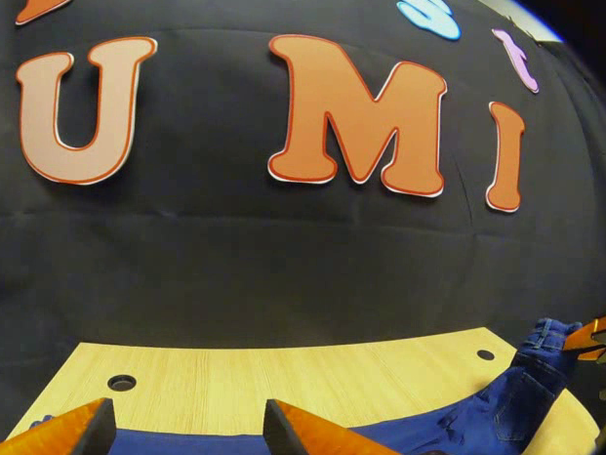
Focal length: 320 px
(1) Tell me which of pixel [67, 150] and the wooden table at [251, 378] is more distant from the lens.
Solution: The wooden table at [251, 378]
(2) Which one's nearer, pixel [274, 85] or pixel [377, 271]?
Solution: Pixel [274, 85]
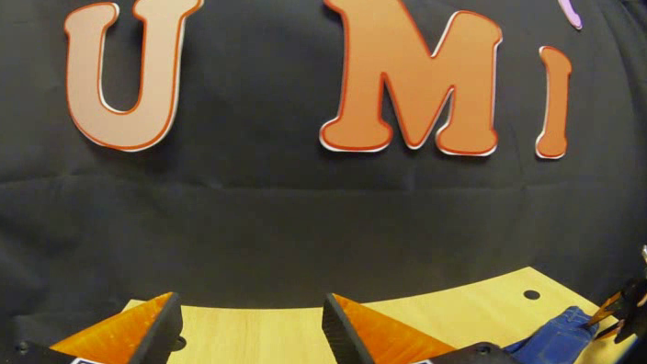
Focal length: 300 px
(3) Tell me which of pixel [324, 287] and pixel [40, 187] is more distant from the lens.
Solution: Pixel [324, 287]
